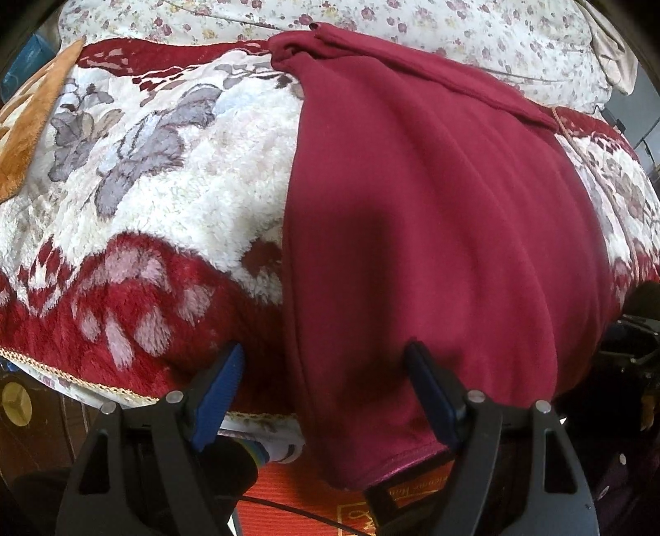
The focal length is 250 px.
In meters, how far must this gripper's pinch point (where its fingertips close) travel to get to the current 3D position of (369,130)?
0.130

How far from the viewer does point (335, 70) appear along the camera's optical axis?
17.2 centimetres

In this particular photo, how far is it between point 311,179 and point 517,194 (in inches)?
6.37

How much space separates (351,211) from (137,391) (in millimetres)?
157

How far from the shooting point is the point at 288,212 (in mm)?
120

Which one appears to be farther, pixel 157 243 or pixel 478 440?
pixel 157 243

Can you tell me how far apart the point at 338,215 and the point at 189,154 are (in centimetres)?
10.6

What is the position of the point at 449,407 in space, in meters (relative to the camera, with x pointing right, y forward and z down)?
(0.039, 0.066, 0.042)

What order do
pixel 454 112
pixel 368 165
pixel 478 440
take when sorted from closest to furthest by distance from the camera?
pixel 478 440 → pixel 368 165 → pixel 454 112

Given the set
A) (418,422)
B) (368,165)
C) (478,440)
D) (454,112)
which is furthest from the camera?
(454,112)

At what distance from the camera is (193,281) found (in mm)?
110

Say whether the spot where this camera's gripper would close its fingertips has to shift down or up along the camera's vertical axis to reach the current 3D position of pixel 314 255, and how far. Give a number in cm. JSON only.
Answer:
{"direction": "up", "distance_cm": 4.4}

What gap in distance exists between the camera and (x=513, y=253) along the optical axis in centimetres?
12.0

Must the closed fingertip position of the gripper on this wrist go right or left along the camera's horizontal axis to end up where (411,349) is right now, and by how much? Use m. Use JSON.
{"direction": "right", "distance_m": 0.037}

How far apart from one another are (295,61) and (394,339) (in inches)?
10.00

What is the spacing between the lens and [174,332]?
0.105m

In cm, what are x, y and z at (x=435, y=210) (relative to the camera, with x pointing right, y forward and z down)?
(6.0, 12.8, -3.6)

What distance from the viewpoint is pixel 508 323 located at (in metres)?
0.115

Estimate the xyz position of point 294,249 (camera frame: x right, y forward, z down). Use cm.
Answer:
(-1.4, 11.5, -1.2)

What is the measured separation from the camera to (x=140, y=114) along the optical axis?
171 mm

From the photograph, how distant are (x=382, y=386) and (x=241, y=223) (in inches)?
4.16

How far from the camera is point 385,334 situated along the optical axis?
0.107 m

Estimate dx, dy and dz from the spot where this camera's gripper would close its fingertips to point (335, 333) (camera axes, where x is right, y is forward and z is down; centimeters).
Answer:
(0.4, -2.4, -1.0)

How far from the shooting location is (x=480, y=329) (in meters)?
0.116

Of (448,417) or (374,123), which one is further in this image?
(374,123)

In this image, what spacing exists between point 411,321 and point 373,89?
6.73 inches

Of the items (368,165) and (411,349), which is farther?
(368,165)
